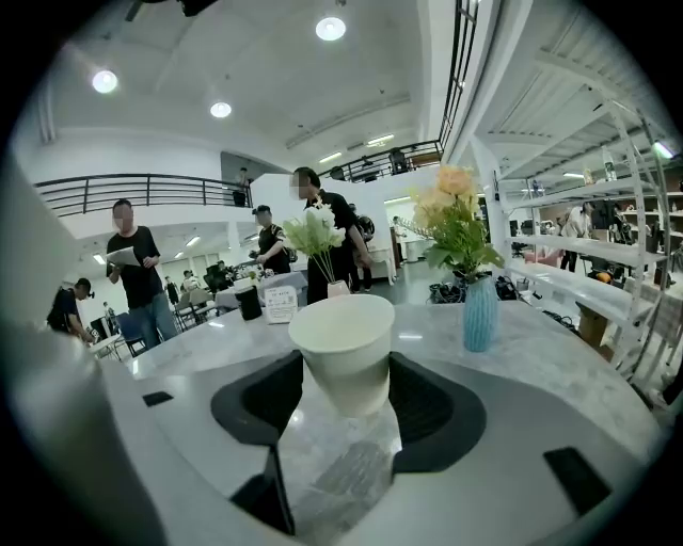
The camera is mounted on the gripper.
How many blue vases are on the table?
Just one.
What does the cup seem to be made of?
It seems to be made of paper.
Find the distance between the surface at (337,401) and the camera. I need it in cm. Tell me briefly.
From where the picture was taken, the surface at (337,401) is about 9 cm away.
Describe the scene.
A gripper with black-padded jaws is at a pale marble-patterned table, with a white cup between the jaws. Flowers in vases and a small white sign stand on the table. Behind it, several people in dark shirts are in a large bright room with a railed upper level and white shelves on the right.
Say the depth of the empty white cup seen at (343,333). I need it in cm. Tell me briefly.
Along the camera's viewing axis, the empty white cup seen at (343,333) is 8 cm out.
